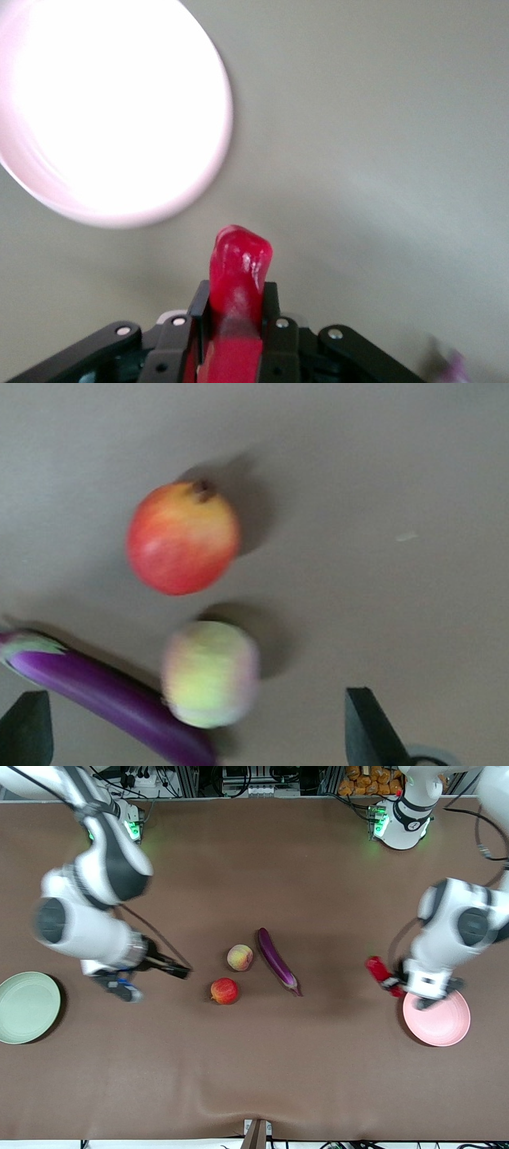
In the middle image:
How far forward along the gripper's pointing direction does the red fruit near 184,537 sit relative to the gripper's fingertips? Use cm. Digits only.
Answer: 17.3
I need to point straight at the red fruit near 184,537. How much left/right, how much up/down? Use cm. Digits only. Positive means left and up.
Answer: [+1.9, +2.5]
